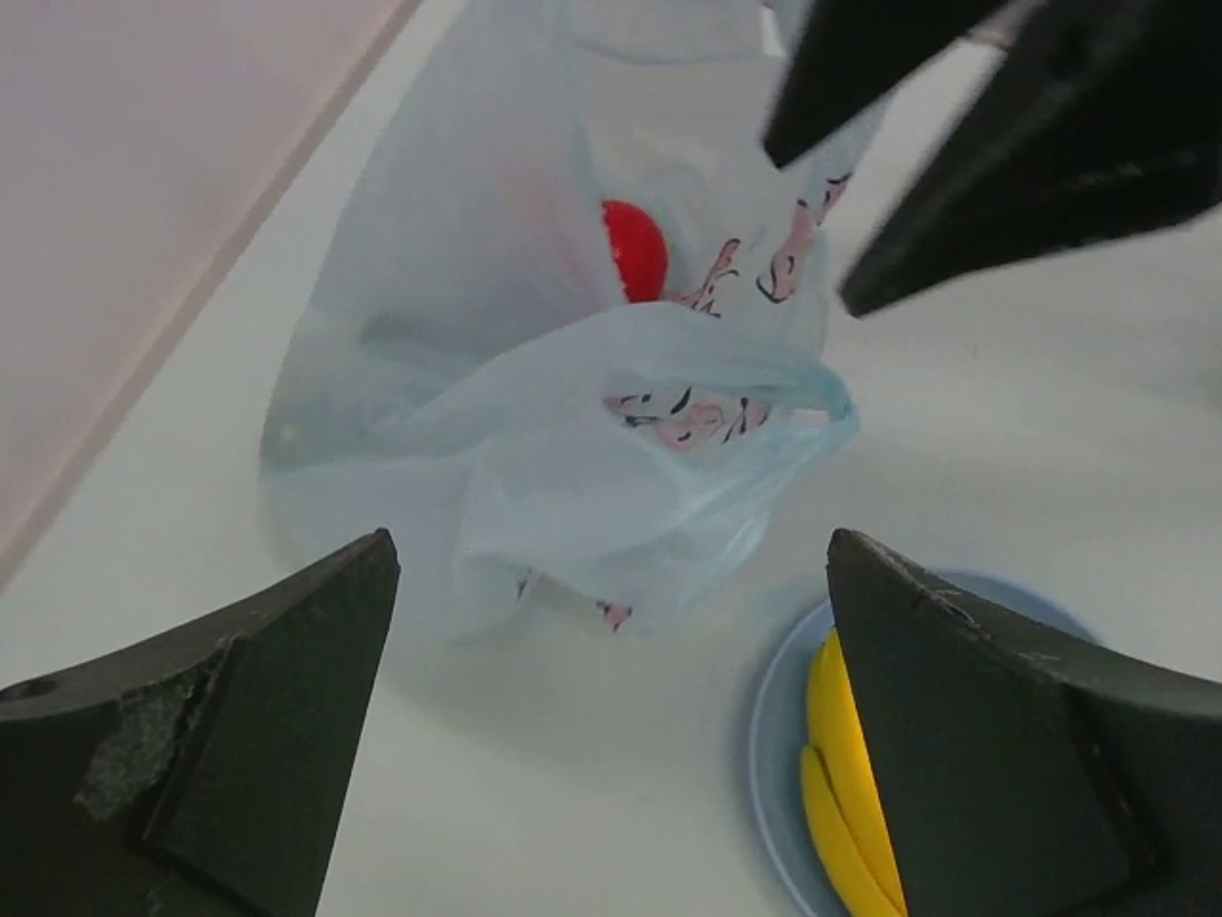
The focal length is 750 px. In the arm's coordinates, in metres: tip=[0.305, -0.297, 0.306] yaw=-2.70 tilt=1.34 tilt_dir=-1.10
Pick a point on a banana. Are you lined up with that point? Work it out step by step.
Banana: at (854, 883)
Spot straight below the gripper: (675, 715)
Gap right in the image ≈ 0.077 m
Gap up in the image ≈ -0.077 m
Image right, in the arm's axes = (cos(yaw), sin(yaw)) = (cos(-2.70), sin(-2.70)) = (-0.904, -0.427)
Image up, in the arm's axes = (-sin(yaw), cos(yaw)) = (0.427, -0.904)
Move = gap right × image right + gap up × image up = 0.077 × (-0.904, -0.427) + (-0.077) × (0.427, -0.904) = (-0.102, 0.037) m
Goal = tip + move = (0.305, -0.297) + (-0.102, 0.037) = (0.203, -0.260) m
Length of the move = √((-0.102)² + 0.037²) = 0.109 m
Lined up (within 0.02 m)? 0.109 ≥ 0.02, so no
